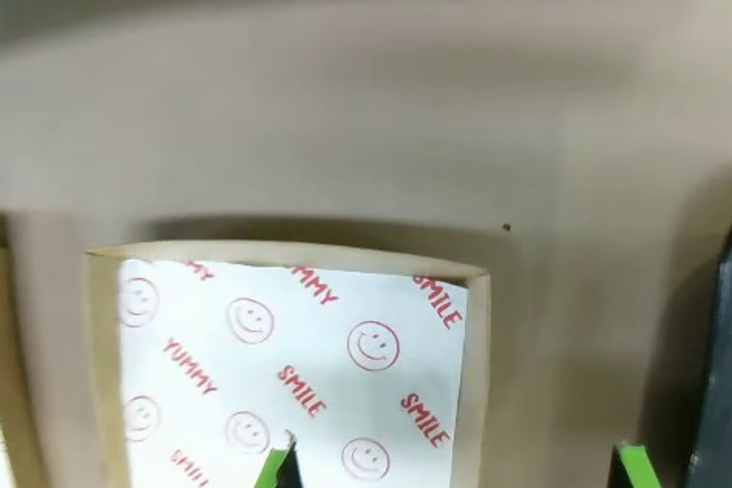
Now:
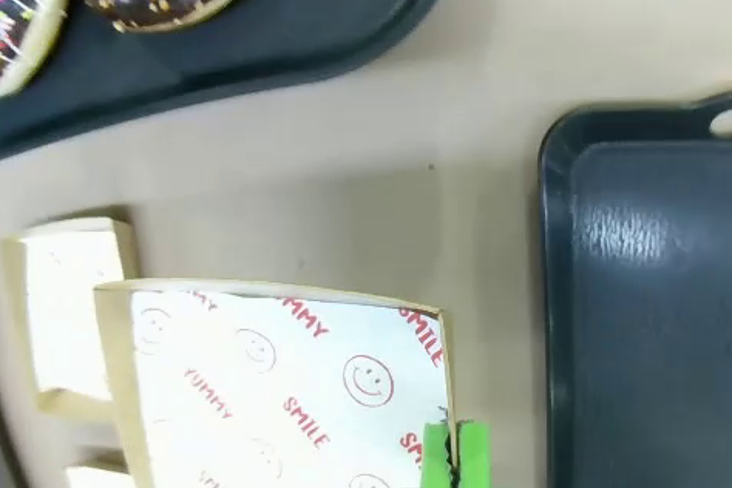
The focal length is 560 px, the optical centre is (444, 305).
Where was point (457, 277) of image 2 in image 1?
[523, 423]
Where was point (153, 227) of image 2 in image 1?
[35, 256]
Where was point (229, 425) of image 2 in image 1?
moved
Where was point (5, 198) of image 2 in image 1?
out of view
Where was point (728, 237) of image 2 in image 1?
out of view
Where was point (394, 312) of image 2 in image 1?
moved
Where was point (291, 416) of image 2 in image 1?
moved
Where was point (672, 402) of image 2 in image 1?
out of view
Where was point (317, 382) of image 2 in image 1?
moved
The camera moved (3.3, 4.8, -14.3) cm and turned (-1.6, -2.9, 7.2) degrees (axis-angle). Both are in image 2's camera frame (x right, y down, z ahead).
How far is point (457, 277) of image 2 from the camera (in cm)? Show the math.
Match in image 1: (523, 423)
Lens distortion: small
With the camera's turn undone = (523, 423) rotated by (1.6, 2.9, -7.2) degrees = (565, 395)
Shift in y = 395 - 277 = 118 px
Pixels from centre = 395 - 305 = 90 px
Depth = (focal length * move down - pixels from centre * move ahead) / shift = (560 * 4.8 - 90 * (-14.3)) / 118 = (2688 - (-1287)) / 118 = 3975 / 118 = 33.7 cm
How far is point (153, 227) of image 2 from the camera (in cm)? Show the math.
Match in image 1: (35, 256)
Lens distortion: too large to triangulate
Estimated depth: about 34.2 cm
